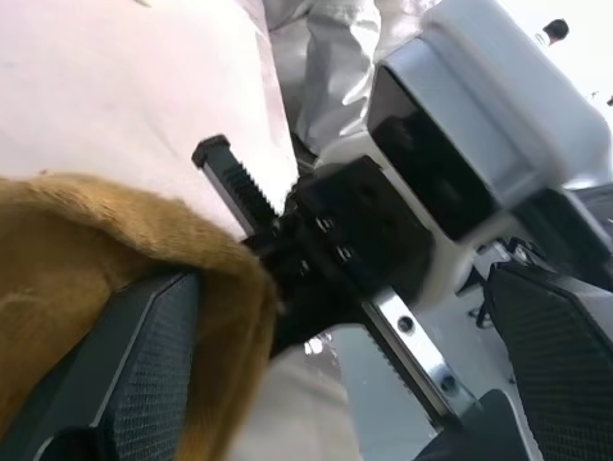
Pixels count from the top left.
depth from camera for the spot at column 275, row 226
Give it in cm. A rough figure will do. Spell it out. Fifteen centimetres
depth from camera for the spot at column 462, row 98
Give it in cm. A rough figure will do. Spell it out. Ten centimetres
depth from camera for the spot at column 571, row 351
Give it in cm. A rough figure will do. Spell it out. Seven centimetres
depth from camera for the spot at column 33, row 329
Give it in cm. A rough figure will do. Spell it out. Eight centimetres
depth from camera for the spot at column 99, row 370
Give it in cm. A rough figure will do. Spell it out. Six centimetres
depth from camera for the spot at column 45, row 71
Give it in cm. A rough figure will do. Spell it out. Twenty-one centimetres
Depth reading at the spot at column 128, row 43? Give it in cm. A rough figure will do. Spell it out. Twenty-eight centimetres
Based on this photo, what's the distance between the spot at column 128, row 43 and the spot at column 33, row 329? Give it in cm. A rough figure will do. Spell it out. Twenty-four centimetres
